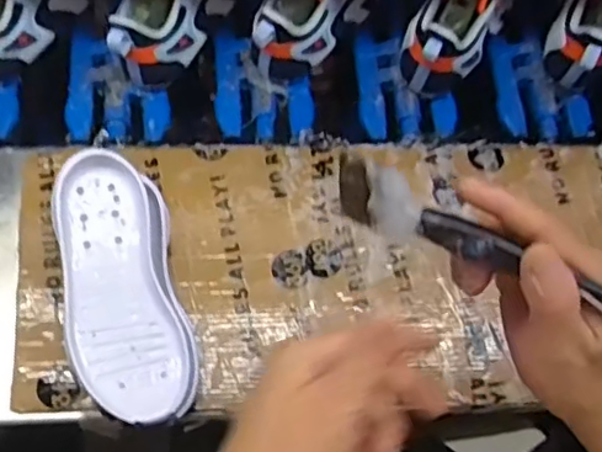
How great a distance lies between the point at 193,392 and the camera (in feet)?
1.656

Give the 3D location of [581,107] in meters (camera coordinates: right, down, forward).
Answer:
(0.266, -0.110, 0.696)

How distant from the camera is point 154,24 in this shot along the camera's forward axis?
1.991 ft

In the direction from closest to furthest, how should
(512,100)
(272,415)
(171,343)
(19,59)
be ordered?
(272,415), (171,343), (19,59), (512,100)

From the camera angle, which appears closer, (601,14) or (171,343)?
(171,343)

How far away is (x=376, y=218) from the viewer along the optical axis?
1.234 feet

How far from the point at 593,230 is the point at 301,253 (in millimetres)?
251

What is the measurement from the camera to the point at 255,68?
0.673 metres

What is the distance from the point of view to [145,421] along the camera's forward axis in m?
0.473

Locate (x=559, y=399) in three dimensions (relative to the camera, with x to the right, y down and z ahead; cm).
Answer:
(13.8, 9.4, 37.5)

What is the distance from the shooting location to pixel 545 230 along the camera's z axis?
35.0cm

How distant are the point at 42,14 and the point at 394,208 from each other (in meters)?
0.423

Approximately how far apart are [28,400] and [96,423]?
5.4cm

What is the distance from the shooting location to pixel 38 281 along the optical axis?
0.546 meters

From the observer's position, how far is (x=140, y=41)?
1.962 feet

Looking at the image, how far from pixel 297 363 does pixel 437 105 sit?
1.384ft

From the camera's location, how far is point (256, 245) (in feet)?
1.900

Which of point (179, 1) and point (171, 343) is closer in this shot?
point (171, 343)

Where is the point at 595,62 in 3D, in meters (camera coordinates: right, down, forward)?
(0.256, -0.140, 0.642)

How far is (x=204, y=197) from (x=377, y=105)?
20.5 centimetres

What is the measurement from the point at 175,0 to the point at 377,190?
333 millimetres

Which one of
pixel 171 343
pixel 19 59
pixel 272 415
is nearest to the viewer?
pixel 272 415

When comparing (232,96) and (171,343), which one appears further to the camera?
(232,96)
